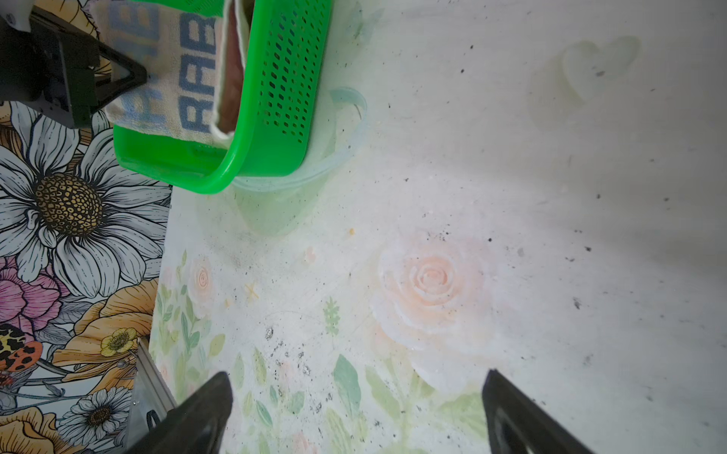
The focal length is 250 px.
Would a person facing the camera need to reach to their right to get the cream towel seen at (173,78)?
A. yes
B. no
=> A
Suppose someone pokes the cream towel seen at (173,78) so it slides right in the picture; does it go toward the centre or away from the centre of the frame?
A. toward the centre
B. away from the centre
=> A
